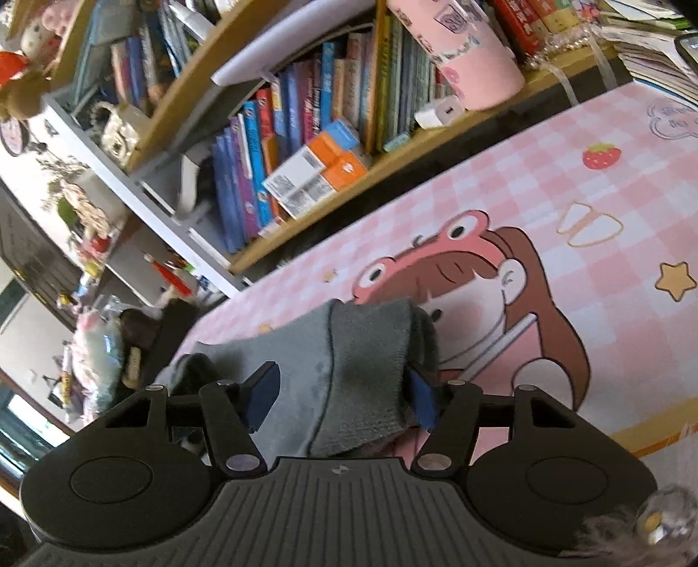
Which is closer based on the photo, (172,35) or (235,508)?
(235,508)

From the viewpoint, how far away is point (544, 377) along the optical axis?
12.8cm

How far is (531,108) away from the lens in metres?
0.322

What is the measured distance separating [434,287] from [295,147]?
35.7 centimetres

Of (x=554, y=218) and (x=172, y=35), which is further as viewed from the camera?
(x=172, y=35)

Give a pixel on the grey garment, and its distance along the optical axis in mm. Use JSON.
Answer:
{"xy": [349, 371], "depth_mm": 151}

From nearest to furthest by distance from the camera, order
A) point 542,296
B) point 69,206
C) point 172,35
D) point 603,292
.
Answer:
point 603,292
point 542,296
point 172,35
point 69,206

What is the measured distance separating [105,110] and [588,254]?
71.7cm

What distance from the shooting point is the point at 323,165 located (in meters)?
0.415

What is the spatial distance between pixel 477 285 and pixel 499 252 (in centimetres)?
3.1

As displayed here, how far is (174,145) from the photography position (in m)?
0.554

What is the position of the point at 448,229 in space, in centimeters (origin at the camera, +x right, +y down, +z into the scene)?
(9.6, -5.3, 26.9)

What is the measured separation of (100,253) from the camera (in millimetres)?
759

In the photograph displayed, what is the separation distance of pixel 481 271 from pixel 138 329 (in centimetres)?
72.4

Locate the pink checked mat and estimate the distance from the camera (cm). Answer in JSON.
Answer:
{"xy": [502, 196], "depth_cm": 24.3}

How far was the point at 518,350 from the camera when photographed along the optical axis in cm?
14.9

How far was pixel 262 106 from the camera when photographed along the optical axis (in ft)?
1.421

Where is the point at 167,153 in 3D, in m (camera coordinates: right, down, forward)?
(-0.355, -0.285, 0.567)

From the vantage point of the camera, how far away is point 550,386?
123mm
